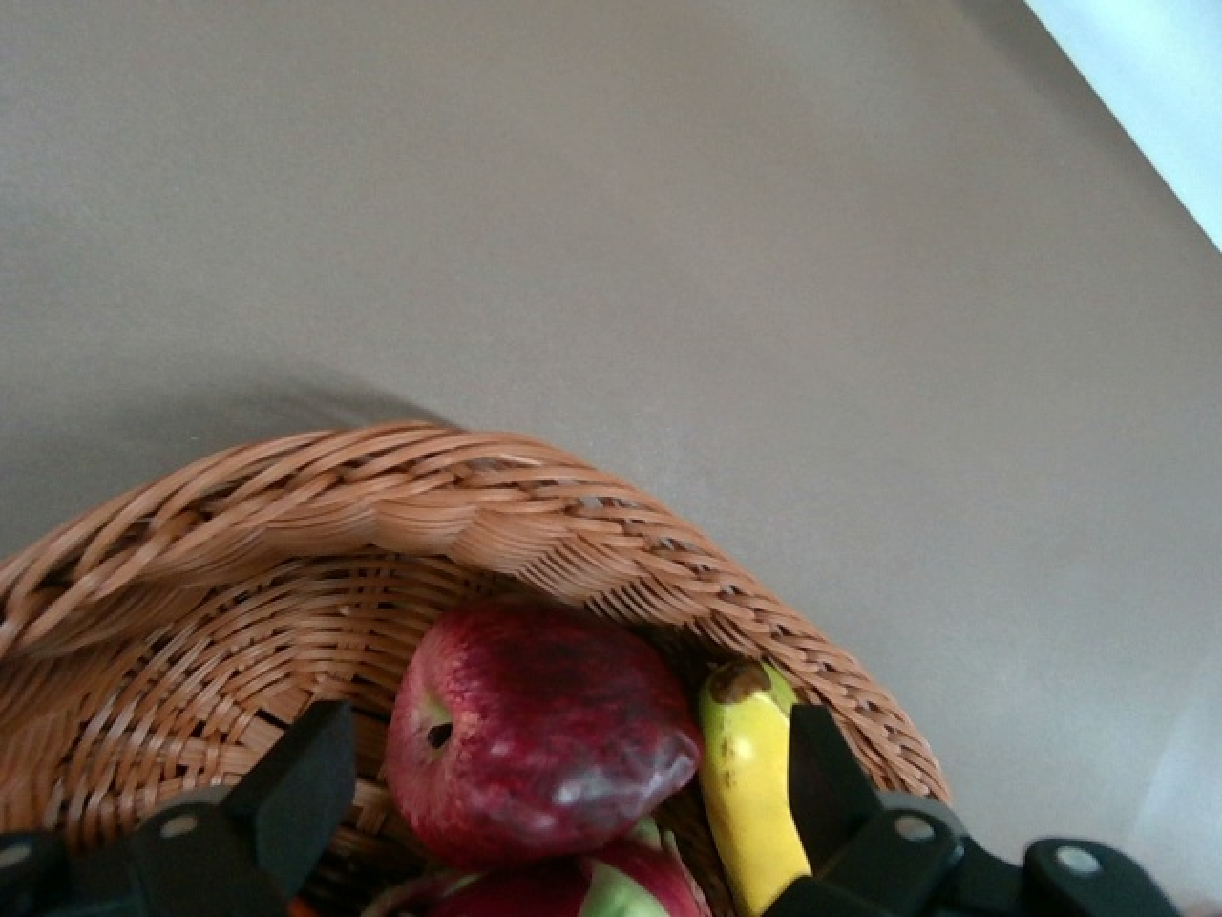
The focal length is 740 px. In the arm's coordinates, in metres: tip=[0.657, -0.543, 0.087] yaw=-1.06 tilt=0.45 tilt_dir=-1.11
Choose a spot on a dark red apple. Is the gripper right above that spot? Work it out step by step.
Dark red apple: at (533, 736)
Spot straight below the gripper: (538, 710)
Offset right in the image ~ -0.002 m
Offset up in the image ~ -0.006 m
Image right, in the arm's axes = (cos(yaw), sin(yaw)) = (cos(-1.06), sin(-1.06)) = (0.489, -0.872)
Image up, in the arm's axes = (-sin(yaw), cos(yaw)) = (0.872, 0.489)
Move = offset right * image right + offset up * image up = -0.002 * (0.489, -0.872) + (-0.006) * (0.872, 0.489) = (-0.006, -0.001) m
New position = tip + move = (0.657, -0.543) + (-0.006, -0.001) = (0.651, -0.544) m
Length of the move = sqrt((-0.006)**2 + (-0.001)**2) = 0.006 m
Lined up (within 0.02 m)? 0.006 < 0.02, so yes
